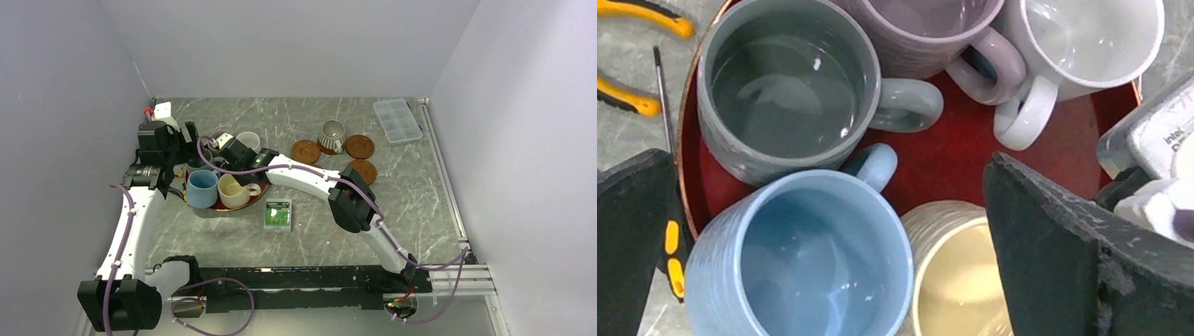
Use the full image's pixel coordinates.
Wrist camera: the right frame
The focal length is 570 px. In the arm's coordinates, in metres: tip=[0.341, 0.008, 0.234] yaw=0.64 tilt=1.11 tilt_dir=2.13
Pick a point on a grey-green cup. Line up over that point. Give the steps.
Grey-green cup: at (786, 85)
Going straight down, the gripper lands at: (792, 186)
Error right in the image ≈ -0.001 m
Error up in the image ≈ 0.069 m
Image right, in the arm's axes = (cos(yaw), sin(yaw)) = (cos(0.64), sin(0.64)) = (0.802, 0.597)
Image up, in the arm's axes = (-sin(yaw), cos(yaw)) = (-0.597, 0.802)
Move = error right × image right + error up × image up = -0.001 × (0.802, 0.597) + 0.069 × (-0.597, 0.802) = (-0.042, 0.055) m
Target = tip + move = (0.341, 0.008) + (-0.042, 0.055) = (0.299, 0.063) m
Length of the move = √((-0.042)² + 0.055²) = 0.069 m
Lined up already (within 0.02 m)? 0.069 ≥ 0.02, so no
